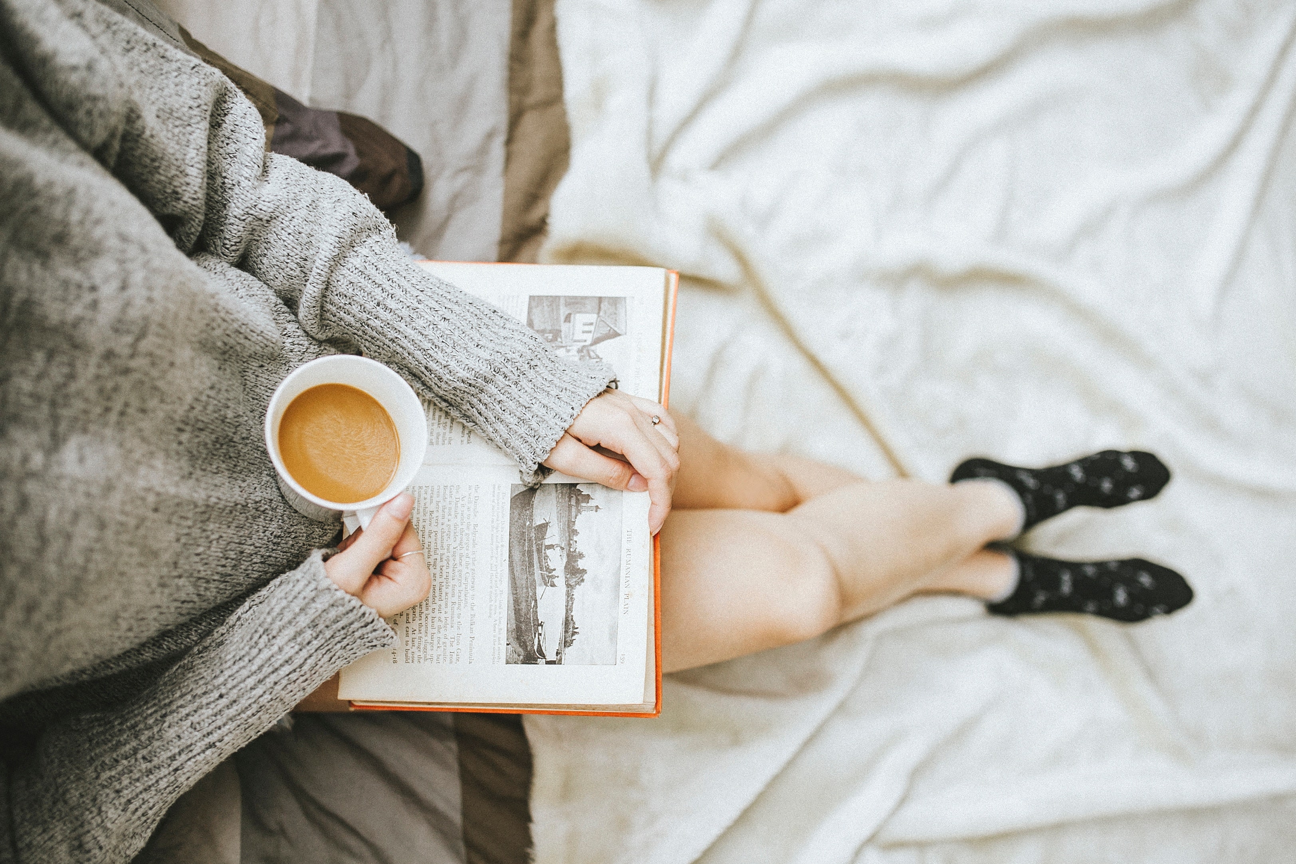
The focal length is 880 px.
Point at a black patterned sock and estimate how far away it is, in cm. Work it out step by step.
Location: (1075, 481)
Edge pixels: (950, 481), (1168, 478)
Apparent size = √((1168 − 950)² + (481 − 478)²) = 218 px
Actual size ≈ 21.7 cm
Distance = focal length × actual size ÷ apparent size = 880 × 21.7 ÷ 218 = 87.6 cm
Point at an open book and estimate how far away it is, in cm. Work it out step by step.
Location: (544, 541)
Edge pixels: (494, 709), (595, 270)
Apparent size = √((595 − 494)² + (709 − 270)²) = 450 px
Actual size ≈ 31.0 cm
Distance = focal length × actual size ÷ apparent size = 880 × 31.0 ÷ 450 = 60.6 cm
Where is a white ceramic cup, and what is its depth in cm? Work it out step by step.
Location: (385, 397)
Edge pixels: (333, 521), (364, 358)
Apparent size = √((364 − 333)² + (521 − 358)²) = 166 px
Actual size ≈ 10.1 cm
Distance = focal length × actual size ÷ apparent size = 880 × 10.1 ÷ 166 = 53.5 cm
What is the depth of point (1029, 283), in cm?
92.0
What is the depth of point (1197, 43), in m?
0.976
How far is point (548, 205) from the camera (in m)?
0.837
